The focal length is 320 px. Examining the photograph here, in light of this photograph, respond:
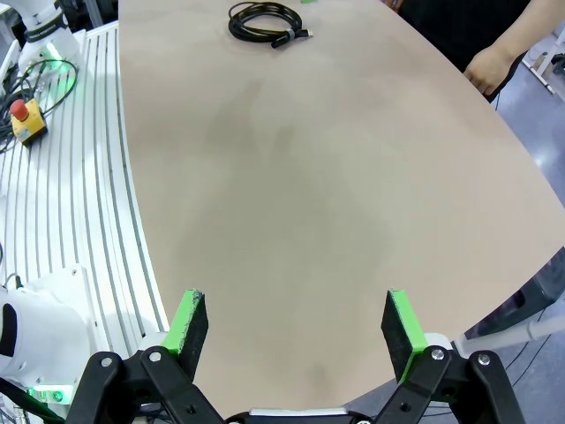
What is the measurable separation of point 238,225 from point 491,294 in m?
0.313

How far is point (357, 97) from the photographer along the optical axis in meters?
0.445

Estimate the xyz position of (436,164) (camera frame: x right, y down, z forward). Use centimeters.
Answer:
(21.0, -7.6, 40.0)

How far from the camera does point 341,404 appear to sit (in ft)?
0.879

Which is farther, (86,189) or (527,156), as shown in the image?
(86,189)

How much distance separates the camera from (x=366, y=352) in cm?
29.2

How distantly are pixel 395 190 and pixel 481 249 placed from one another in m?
0.136

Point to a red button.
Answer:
(18, 108)

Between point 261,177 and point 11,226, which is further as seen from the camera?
point 11,226

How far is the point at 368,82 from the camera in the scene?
0.464 metres

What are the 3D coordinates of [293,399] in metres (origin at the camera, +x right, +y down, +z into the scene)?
(0.009, 0.170, 0.269)

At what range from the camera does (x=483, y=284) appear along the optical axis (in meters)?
0.328

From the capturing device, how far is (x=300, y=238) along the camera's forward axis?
13.47 inches

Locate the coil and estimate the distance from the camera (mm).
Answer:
(267, 21), 533 mm

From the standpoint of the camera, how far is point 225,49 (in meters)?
0.484

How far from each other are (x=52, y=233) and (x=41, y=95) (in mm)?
459

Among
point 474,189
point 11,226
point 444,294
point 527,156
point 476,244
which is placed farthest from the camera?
point 11,226

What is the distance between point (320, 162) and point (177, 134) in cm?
19.2

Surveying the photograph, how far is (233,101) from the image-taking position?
428 millimetres
